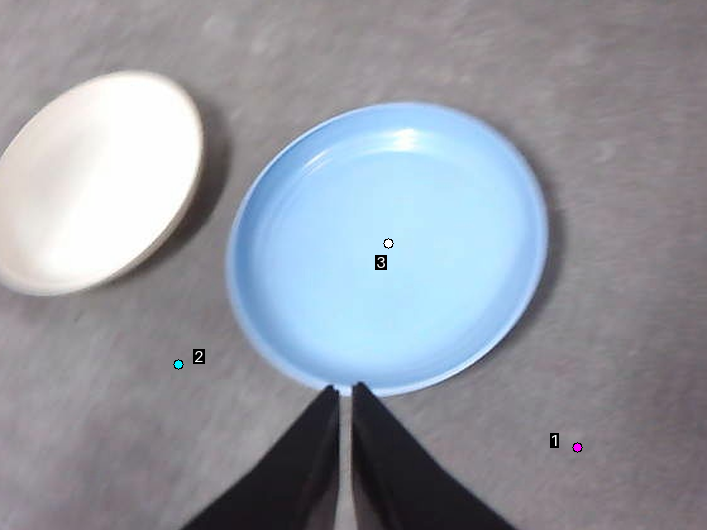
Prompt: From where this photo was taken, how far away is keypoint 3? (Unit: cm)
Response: Measured from the camera, keypoint 3 is 37 centimetres away.

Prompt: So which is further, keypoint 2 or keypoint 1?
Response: From the camera's viewpoint, the farther of keypoint 2 and keypoint 1 is keypoint 2.

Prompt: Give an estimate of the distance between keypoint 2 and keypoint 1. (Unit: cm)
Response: From keypoint 2 to keypoint 1 it is 25 centimetres.

